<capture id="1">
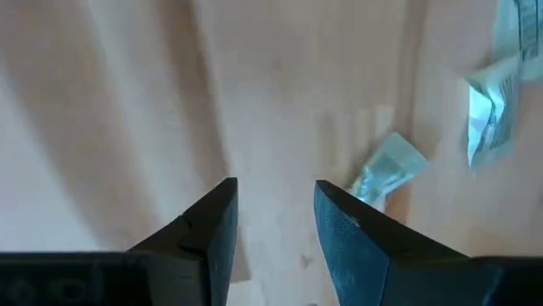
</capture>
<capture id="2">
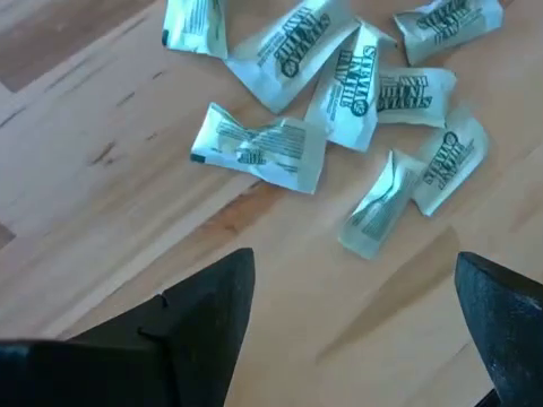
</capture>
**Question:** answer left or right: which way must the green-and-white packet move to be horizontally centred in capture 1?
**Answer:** left

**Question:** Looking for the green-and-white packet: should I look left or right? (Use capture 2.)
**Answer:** right

